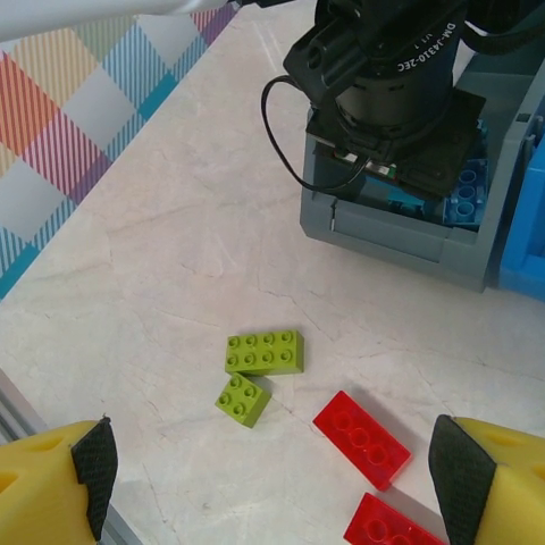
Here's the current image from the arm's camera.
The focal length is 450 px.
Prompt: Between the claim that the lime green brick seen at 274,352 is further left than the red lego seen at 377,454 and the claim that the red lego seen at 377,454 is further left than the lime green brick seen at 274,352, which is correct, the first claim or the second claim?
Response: The first claim

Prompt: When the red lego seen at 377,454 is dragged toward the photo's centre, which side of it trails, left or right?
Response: Right

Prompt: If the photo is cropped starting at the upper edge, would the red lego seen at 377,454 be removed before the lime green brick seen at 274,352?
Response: No

